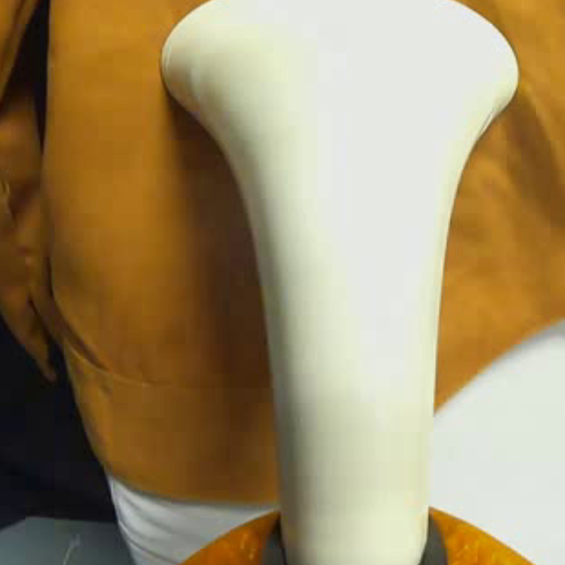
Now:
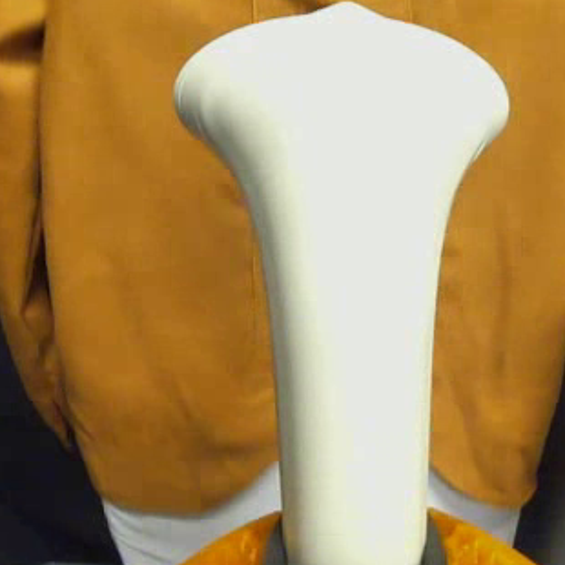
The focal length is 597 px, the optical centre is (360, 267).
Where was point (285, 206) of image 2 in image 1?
moved
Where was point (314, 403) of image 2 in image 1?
moved
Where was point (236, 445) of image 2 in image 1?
hidden
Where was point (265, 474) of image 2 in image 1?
hidden
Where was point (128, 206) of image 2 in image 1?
out of view
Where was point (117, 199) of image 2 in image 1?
out of view
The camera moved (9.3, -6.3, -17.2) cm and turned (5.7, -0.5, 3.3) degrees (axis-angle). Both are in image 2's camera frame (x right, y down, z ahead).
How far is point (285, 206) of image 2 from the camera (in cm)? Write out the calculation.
Same point in image 1: it moved, so can't triangulate
Depth by eye ~ 11.7 cm
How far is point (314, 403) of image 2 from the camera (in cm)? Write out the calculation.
Same point in image 1: it moved, so can't triangulate
Depth by eye ~ 11.4 cm
